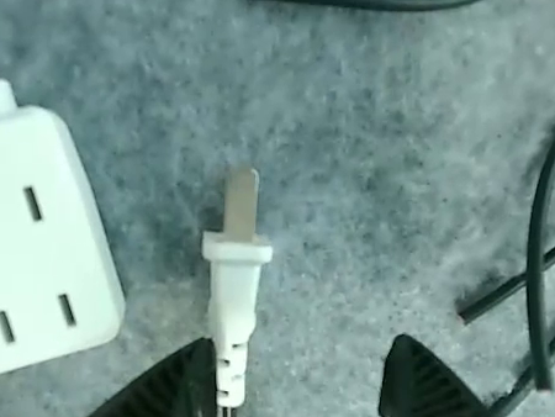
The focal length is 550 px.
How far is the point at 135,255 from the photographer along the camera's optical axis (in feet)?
0.420

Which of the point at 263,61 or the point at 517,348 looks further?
the point at 517,348

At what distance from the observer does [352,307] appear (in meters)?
0.141

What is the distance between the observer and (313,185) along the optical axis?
0.135 meters

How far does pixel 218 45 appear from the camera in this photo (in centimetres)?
12.6

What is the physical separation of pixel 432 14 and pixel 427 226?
0.051m

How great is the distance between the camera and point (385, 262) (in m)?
0.141

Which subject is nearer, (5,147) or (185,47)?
(5,147)

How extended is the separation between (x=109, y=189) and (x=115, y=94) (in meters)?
0.021

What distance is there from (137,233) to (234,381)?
40 millimetres

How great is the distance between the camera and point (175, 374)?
108 millimetres

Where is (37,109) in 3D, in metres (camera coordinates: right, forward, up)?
(-0.046, 0.107, 0.019)

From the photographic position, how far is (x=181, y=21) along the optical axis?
0.124 meters

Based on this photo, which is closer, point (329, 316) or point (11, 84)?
point (11, 84)

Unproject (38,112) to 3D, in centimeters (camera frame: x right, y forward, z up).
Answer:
(-4.5, 10.6, 1.8)

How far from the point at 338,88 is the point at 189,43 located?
3.6 centimetres

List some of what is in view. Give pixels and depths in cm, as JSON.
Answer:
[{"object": "socket", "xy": [14, 237], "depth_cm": 10.4}, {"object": "plug", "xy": [232, 305], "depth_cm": 11.7}]

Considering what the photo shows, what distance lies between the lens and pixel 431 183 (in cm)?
14.1
